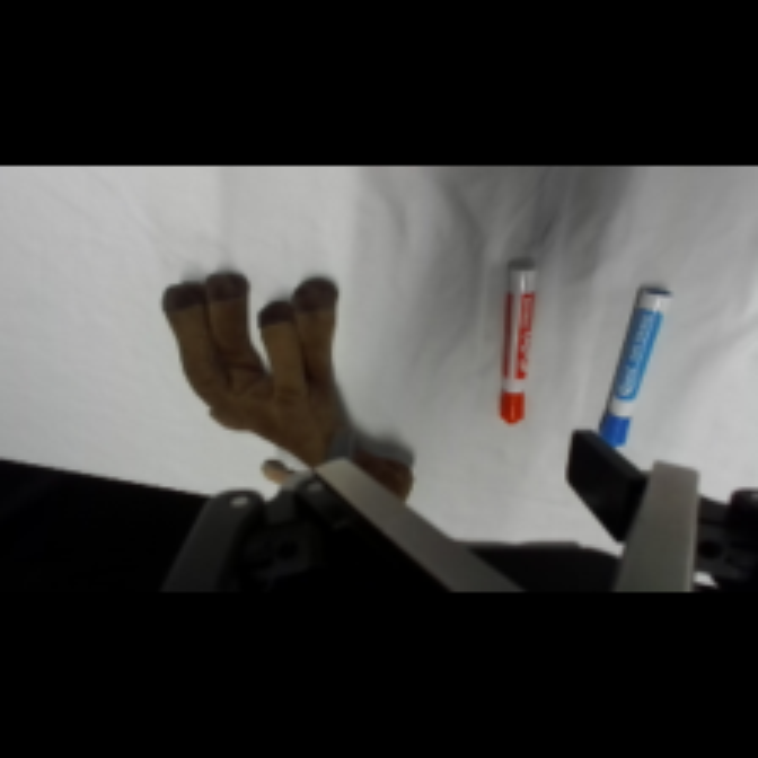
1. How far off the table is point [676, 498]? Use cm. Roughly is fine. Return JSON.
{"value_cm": 23}
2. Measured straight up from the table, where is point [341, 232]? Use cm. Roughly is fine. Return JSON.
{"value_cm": 0}
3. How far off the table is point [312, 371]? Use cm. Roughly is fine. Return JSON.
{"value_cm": 2}
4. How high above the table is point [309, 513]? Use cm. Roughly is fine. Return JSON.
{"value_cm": 24}
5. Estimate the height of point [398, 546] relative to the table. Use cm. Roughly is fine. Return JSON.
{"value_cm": 26}
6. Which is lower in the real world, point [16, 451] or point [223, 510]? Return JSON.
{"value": "point [16, 451]"}
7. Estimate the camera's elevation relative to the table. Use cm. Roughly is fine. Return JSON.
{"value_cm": 32}
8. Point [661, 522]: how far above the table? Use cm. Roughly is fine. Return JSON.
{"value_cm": 24}
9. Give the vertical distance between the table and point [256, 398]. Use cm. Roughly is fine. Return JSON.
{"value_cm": 4}
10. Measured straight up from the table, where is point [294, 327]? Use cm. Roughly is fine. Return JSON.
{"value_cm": 2}
